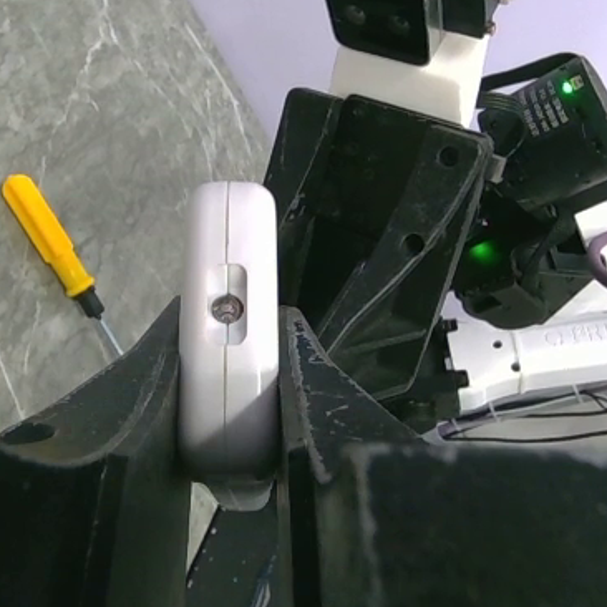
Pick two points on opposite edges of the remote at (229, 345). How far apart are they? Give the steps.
Actual span ≈ 1.6 cm
Edges: (179, 345), (277, 345)
Span in pixels = 277 - 179 = 98 px
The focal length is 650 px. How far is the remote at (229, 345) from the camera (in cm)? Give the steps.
Depth = focal length × actual span / span in pixels = 650 × 1.6 / 98 = 10.6 cm
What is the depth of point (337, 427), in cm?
8.0
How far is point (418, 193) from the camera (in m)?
0.225
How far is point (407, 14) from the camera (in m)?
0.223
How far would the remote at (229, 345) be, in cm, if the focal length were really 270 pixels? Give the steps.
Depth = focal length × actual span / span in pixels = 270 × 1.6 / 98 = 4.4 cm
